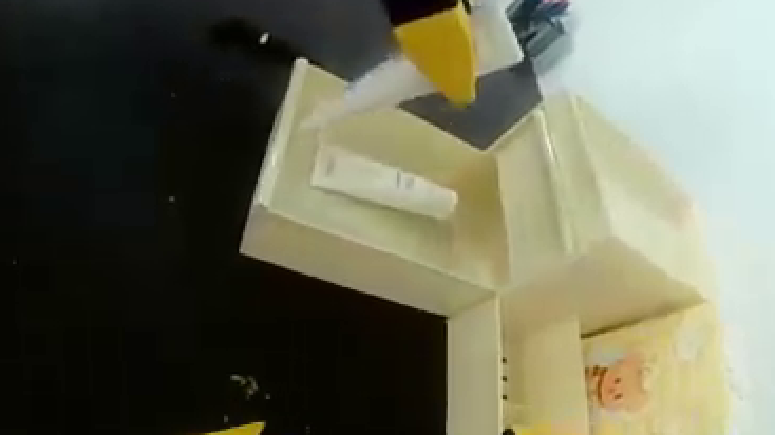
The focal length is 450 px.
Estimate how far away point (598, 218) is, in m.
0.240
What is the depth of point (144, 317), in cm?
20.7
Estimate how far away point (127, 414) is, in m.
0.178
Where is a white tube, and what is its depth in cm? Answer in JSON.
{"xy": [349, 174], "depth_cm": 32.7}
